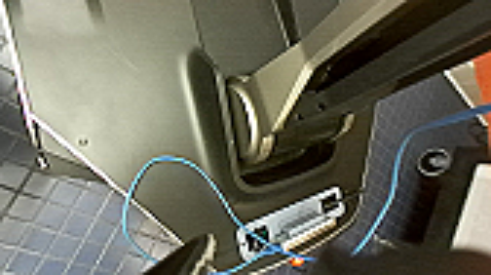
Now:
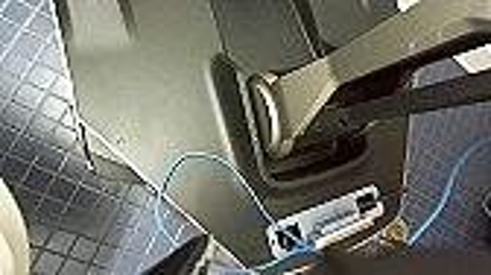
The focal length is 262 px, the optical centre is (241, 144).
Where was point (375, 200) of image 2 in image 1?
[337, 201]
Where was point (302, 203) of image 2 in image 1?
[270, 206]
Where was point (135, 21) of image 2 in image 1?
[100, 1]
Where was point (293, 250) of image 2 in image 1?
[260, 252]
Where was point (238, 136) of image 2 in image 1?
[213, 138]
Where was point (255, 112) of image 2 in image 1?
[232, 113]
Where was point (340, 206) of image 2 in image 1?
[304, 208]
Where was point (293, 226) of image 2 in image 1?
[261, 229]
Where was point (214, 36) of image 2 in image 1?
[191, 26]
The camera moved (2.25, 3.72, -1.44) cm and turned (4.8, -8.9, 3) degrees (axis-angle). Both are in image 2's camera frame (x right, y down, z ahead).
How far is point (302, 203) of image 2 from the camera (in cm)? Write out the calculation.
Match in image 1: (270, 206)
Lens distortion: small
Corrected for the turn = (270, 206) rotated by (-4.8, 8.9, -3) degrees = (318, 229)
Shift in y = 229 - 203 = 26 px
Pixels from centre = 229 - 144 = 85 px
Depth = (focal length * move down - pixels from centre * move ahead) / shift = (262 * 3.72 - 85 * (-1.44)) / 26 = (974.64 - (-122.4)) / 26 = 1097.04 / 26 = 42.2 cm
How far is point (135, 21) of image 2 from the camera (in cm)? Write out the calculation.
Match in image 1: (100, 1)
Lens distortion: small
Corrected for the turn = (100, 1) rotated by (-4.8, 8.9, -3) degrees = (147, 42)
Shift in y = 42 - 21 = 21 px
Pixels from centre = 42 - 144 = -102 px
Depth = (focal length * move down - pixels from centre * move ahead) / shift = (262 * 3.72 - (-102) * (-1.44)) / 21 = (974.64 - 146.88) / 21 = 827.76 / 21 = 39.4 cm
